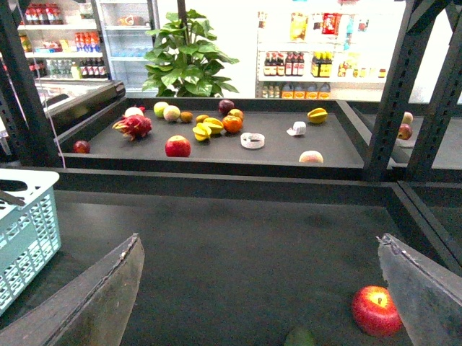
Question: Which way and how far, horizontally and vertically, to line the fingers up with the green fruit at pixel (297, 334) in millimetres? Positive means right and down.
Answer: 97, 376

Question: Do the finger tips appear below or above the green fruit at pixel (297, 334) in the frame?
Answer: Above

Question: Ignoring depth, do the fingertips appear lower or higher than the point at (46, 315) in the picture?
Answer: Higher

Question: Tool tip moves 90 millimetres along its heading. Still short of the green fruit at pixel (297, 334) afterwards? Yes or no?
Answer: Yes

